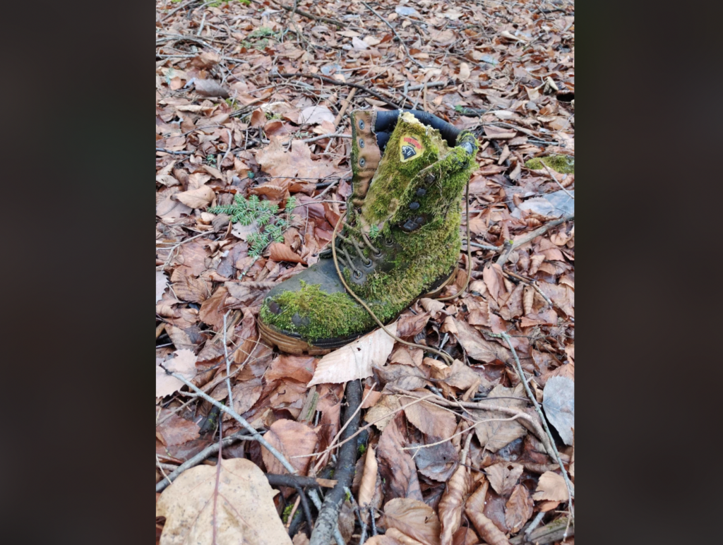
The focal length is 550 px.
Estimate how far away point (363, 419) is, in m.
0.603
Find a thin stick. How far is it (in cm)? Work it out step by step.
Position in the image: (541, 417)
Endpoints: (503, 332), (573, 519)
Size in pixels = √((573 - 503)² + (519 - 332)²) = 200 px
True size ≈ 23.3 cm
Depth = focal length · true size / size in pixels = 550 · 23.3 / 200 = 64.1 cm
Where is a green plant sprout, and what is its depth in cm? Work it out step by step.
Position in the image: (260, 217)
Endpoints: (211, 207), (283, 231)
Size in pixels = √((283 - 211)² + (231 - 207)²) = 76 px
True size ≈ 12.8 cm
Depth = focal length · true size / size in pixels = 550 · 12.8 / 76 = 92.6 cm
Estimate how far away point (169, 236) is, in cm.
90.8
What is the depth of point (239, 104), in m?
1.308
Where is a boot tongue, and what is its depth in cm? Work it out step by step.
Position in the image: (399, 170)
Endpoints: (363, 231), (426, 125)
Size in pixels = √((426 - 363)² + (231 - 125)²) = 123 px
True size ≈ 15.8 cm
Depth = focal length · true size / size in pixels = 550 · 15.8 / 123 = 70.7 cm
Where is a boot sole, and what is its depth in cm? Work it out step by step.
Position in the image: (330, 344)
Endpoints: (269, 344), (452, 282)
Size in pixels = √((452 - 269)² + (344 - 282)²) = 193 px
True size ≈ 24.0 cm
Depth = focal length · true size / size in pixels = 550 · 24.0 / 193 = 68.4 cm
